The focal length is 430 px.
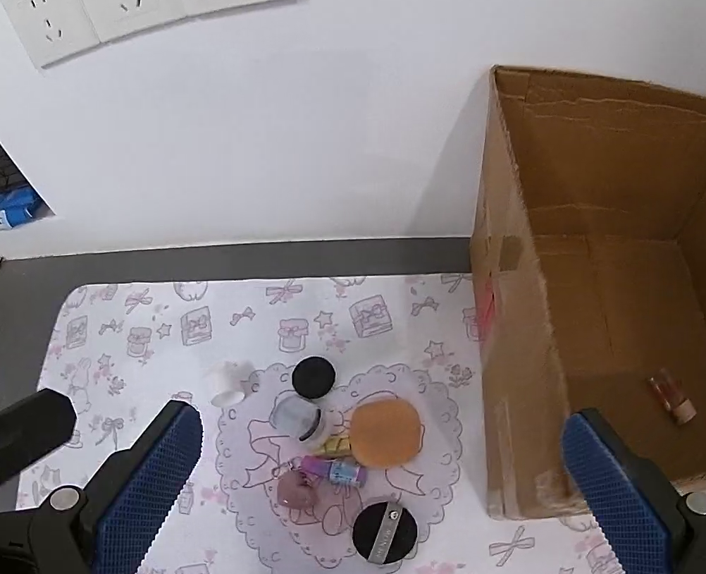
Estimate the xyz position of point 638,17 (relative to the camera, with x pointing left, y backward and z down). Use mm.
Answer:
(-211, -224, -204)

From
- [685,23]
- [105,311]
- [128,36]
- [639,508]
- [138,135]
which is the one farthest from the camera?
[105,311]

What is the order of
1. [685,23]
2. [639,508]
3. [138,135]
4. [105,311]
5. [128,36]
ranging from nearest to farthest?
1. [639,508]
2. [685,23]
3. [128,36]
4. [138,135]
5. [105,311]

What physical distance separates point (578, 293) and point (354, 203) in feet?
0.798

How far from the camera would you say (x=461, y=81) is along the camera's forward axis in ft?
0.993

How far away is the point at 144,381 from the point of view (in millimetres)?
433

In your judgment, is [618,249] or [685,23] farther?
[618,249]

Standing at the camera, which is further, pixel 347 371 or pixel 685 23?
pixel 347 371

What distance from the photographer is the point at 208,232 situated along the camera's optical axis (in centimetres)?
50.2

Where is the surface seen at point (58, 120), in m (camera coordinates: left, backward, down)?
(0.314, -0.357, -0.177)

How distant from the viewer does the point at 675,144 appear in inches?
11.77

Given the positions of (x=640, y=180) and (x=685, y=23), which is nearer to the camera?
(x=685, y=23)

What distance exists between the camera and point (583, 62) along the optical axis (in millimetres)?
268

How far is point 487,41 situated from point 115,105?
335mm

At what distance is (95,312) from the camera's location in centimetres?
50.6

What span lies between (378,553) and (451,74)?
37.8cm

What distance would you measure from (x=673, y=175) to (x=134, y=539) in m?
0.467

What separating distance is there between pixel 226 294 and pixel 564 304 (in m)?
0.357

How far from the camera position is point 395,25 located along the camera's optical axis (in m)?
0.268

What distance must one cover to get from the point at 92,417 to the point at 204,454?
0.551 feet

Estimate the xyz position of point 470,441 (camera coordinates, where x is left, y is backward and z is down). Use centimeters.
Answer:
(-9.7, -33.6, 12.9)

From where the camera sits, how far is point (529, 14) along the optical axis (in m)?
0.245

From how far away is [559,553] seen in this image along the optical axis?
10.45 inches
